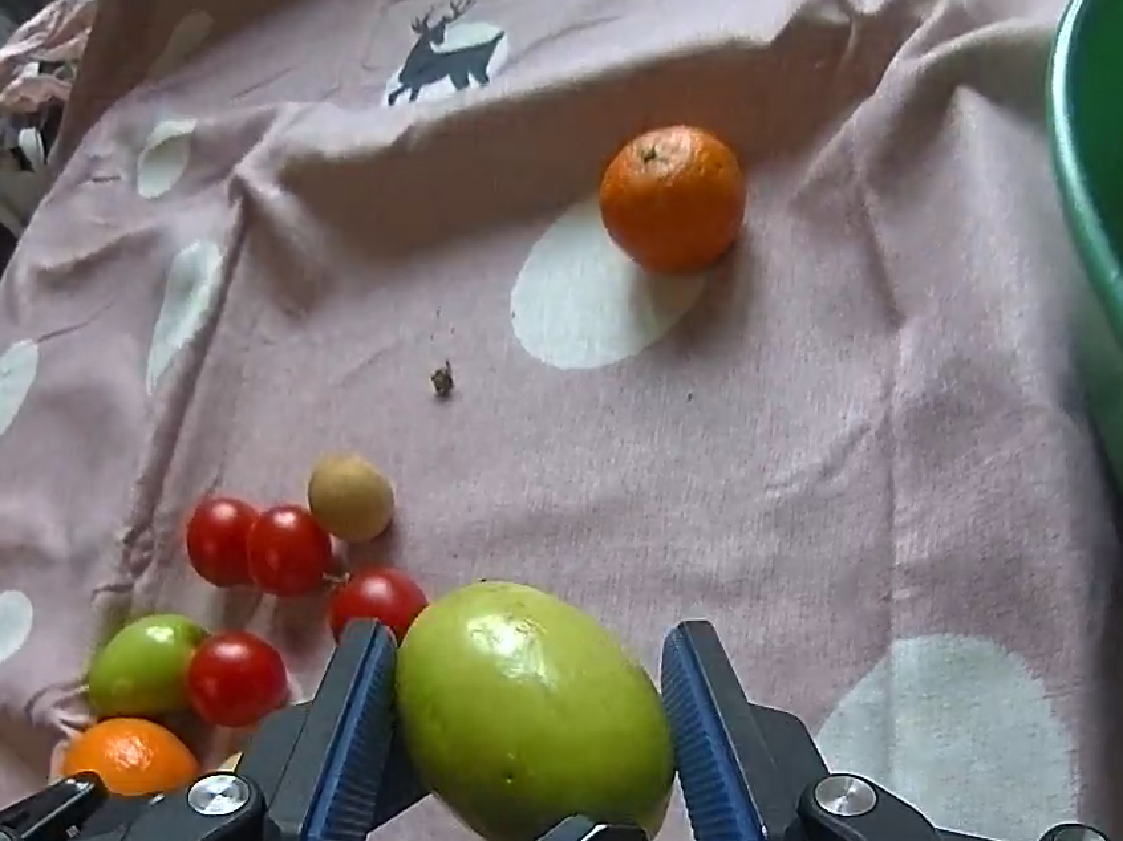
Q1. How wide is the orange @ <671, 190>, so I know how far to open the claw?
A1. 41 mm.

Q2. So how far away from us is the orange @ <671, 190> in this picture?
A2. 216 mm.

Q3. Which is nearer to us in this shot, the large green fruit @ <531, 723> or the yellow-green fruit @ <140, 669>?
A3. The large green fruit.

